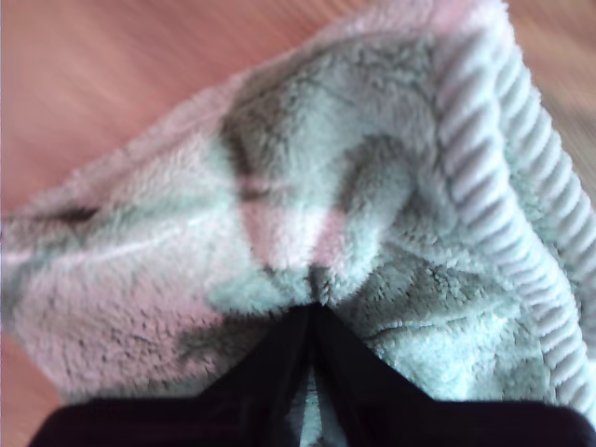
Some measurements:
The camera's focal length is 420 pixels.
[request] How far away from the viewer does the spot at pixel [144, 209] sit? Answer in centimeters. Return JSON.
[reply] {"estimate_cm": 11.4}
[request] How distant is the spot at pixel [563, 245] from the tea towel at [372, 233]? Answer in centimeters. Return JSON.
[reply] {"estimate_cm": 6.0}
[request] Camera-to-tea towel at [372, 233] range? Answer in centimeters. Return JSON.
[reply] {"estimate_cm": 12.1}
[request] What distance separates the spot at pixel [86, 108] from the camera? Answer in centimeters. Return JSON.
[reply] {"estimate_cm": 11.1}
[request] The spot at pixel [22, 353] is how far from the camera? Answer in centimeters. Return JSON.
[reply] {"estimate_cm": 12.6}
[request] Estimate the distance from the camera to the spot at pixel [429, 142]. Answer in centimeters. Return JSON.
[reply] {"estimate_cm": 11.4}
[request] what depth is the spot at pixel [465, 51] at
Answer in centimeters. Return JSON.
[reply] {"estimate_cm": 11.2}
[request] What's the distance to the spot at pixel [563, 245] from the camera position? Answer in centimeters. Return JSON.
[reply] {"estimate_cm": 12.8}
